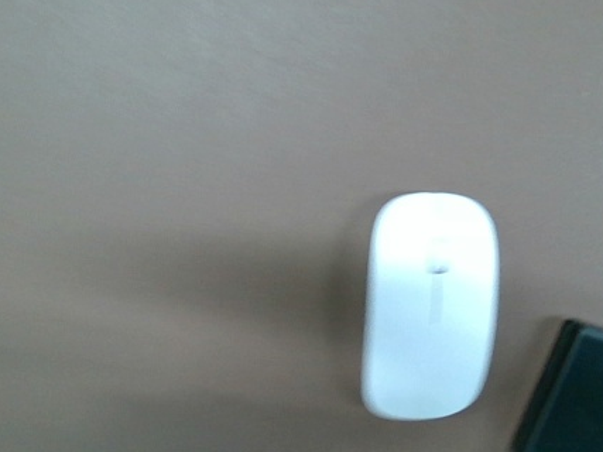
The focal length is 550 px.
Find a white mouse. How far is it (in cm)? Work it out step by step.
Pixel: (435, 249)
Edges: (424, 418), (439, 194)
Apparent size = sqrt((439 - 424)^2 + (418 - 194)^2) = 225 px
Physical size: about 10.1 cm
Depth = focal length * physical size / apparent size = 550 * 10.1 / 225 = 24.7 cm
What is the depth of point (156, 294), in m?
0.257
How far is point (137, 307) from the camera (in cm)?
25.8
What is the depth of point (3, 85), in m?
0.227
